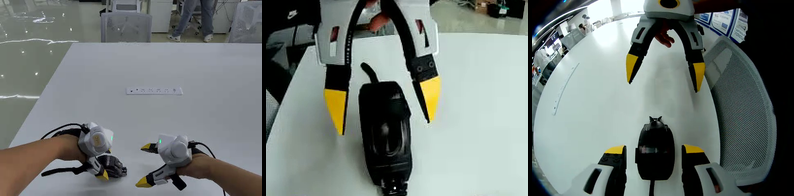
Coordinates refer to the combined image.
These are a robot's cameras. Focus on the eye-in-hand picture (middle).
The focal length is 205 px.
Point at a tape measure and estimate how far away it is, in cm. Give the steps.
Position in the image: (385, 129)
Endpoints: (362, 131), (410, 129)
Size in the image = √((410 − 362)² + (131 − 129)²) = 48 px
True size ≈ 4.4 cm
Depth = focal length × true size ÷ size in the image = 205 × 4.4 ÷ 48 = 18.8 cm
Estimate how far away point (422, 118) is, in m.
0.279
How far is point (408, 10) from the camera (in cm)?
16.7
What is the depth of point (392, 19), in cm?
18.2
